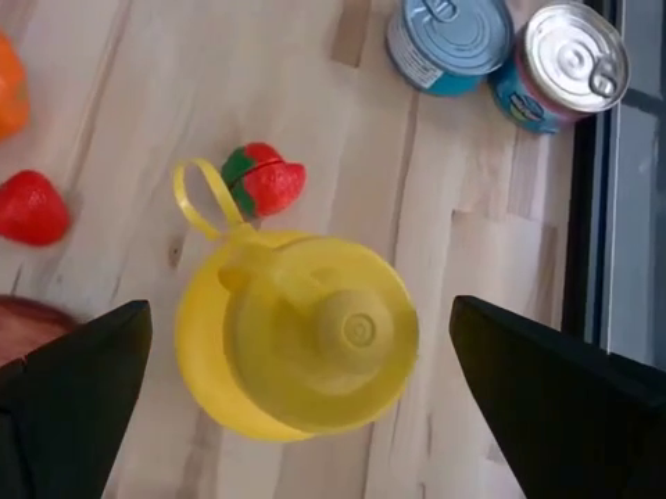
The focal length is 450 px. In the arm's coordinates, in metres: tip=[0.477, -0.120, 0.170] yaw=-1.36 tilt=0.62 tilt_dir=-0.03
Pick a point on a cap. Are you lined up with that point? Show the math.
Cap: at (342, 326)
Going straight down, the gripper lands at: (314, 323)
Offset right in the picture ≈ 0.001 m
Offset up in the picture ≈ -0.002 m
Picture right, in the arm's axes = (cos(yaw), sin(yaw)) = (cos(-1.36), sin(-1.36)) = (0.209, -0.978)
Picture up, in the arm's axes = (-sin(yaw), cos(yaw)) = (0.978, 0.209)
Move = offset right · picture right + offset up · picture up = 0.001 · (0.209, -0.978) + (-0.002) · (0.978, 0.209) = (-0.002, -0.001) m
New position = tip + move = (0.477, -0.120) + (-0.002, -0.001) = (0.475, -0.121) m
Distance to move = √((-0.002)² + (-0.001)²) = 0.002 m
Lined up (within 0.02 m)? 0.002 < 0.02, so yes
